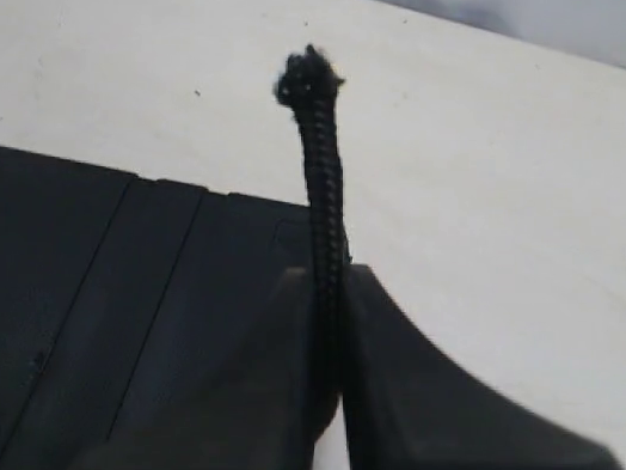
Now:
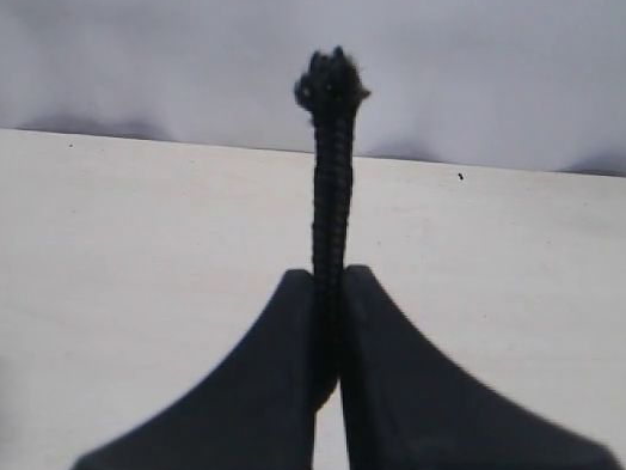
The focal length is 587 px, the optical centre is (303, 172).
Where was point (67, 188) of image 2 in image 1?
[392, 74]
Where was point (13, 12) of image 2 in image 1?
out of view
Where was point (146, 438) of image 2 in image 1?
on the gripper
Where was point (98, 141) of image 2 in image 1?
[426, 30]
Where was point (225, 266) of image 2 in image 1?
[560, 202]
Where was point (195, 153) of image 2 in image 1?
[533, 64]
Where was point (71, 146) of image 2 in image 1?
[398, 29]
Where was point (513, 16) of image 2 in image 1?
out of view
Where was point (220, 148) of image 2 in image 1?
[563, 65]
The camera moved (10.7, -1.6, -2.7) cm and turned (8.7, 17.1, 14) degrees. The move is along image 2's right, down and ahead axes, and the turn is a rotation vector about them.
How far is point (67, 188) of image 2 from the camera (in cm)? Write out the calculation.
In image 1: (392, 74)
Lens distortion: small
Corrected for the turn = (392, 74) rotated by (-8.7, -17.1, -14) degrees = (202, 167)
Disparity in x = 202 - 67 = 135 px
Pixels from centre = 202 - 303 = -101 px
Depth = (focal length · move right - pixels from centre · move ahead) / disparity = (587 · 10.7 - (-101) · (-2.7)) / 135 = (6280.9 - 272.7) / 135 = 6008.2 / 135 = 44.5 cm
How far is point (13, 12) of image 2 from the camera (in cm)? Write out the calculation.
In image 1: out of view, so can't triangulate
Estimated depth ≈ 40.8 cm
